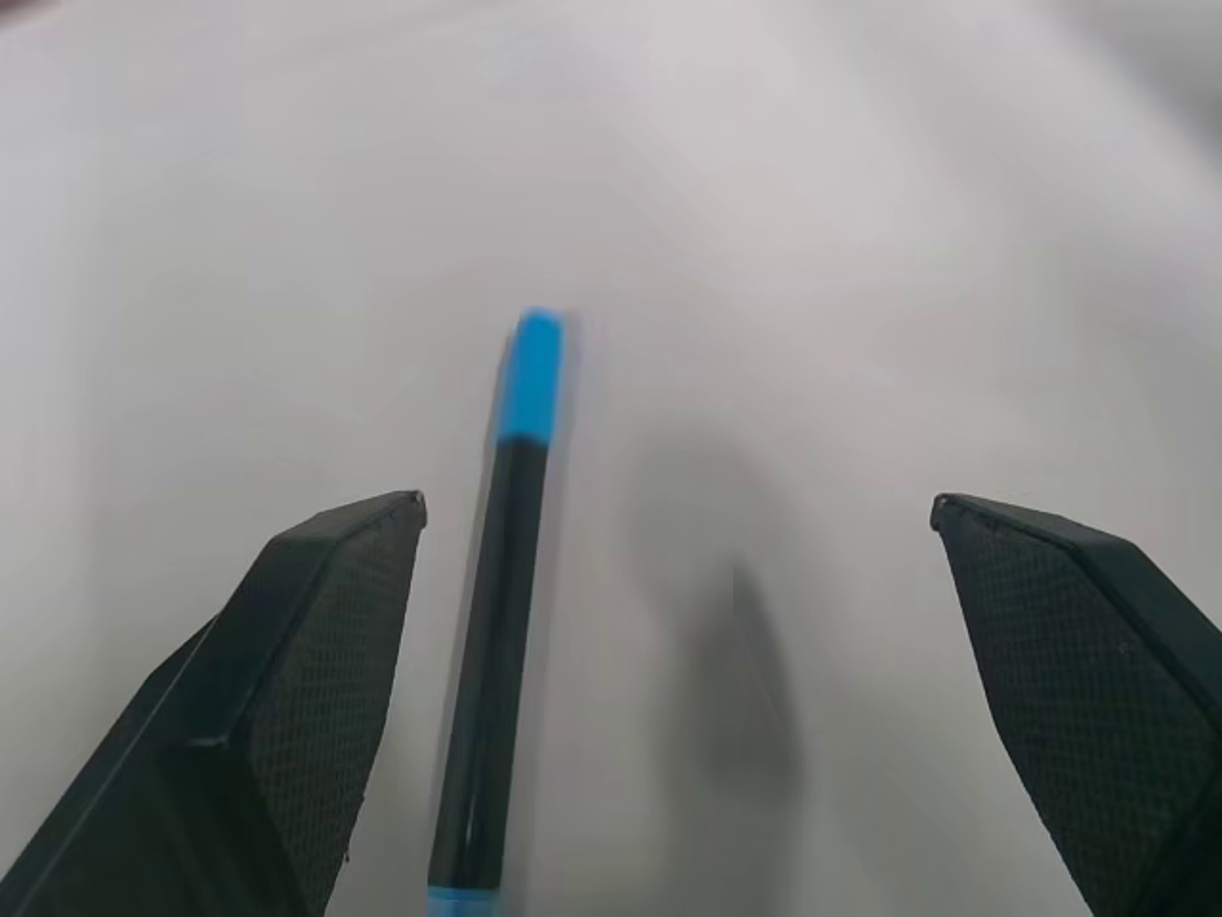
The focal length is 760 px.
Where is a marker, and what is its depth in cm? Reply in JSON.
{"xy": [468, 841], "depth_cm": 12.1}
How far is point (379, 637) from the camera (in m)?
0.086
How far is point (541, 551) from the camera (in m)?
0.149
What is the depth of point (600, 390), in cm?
16.7
